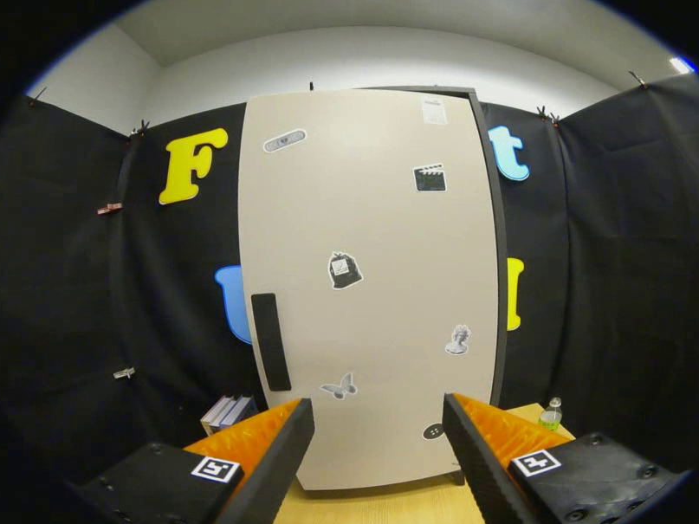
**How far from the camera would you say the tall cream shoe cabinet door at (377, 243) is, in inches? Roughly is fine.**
The camera is 15 in from the tall cream shoe cabinet door at (377, 243).

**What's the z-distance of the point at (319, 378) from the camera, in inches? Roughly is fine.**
About 15 in.

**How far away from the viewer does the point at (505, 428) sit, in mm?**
Roughly 89 mm.

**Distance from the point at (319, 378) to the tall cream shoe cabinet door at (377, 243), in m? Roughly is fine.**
0.23 m

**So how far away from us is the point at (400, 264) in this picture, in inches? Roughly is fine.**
The point at (400, 264) sits about 15 in away.

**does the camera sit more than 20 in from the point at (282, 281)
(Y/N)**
N

